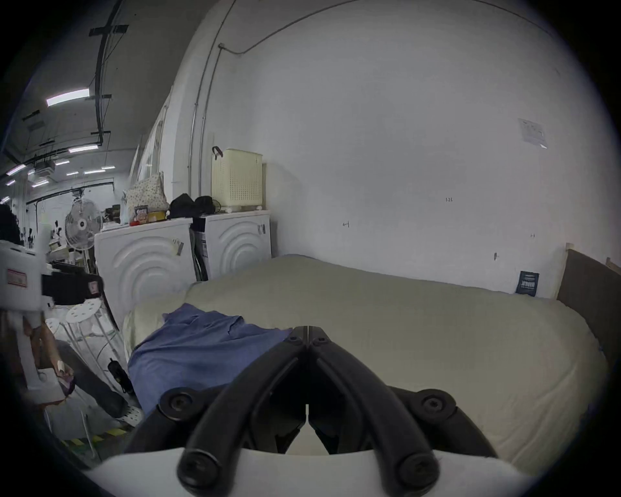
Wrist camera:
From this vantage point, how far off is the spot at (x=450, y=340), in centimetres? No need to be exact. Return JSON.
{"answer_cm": 41}

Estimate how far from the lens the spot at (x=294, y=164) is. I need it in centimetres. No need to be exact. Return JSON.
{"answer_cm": 133}

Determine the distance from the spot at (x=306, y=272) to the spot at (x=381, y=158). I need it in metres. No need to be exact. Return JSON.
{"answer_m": 0.82}

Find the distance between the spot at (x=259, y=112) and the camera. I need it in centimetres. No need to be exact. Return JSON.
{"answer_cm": 142}

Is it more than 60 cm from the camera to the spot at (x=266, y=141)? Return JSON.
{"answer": true}

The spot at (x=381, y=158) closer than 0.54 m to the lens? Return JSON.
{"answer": false}

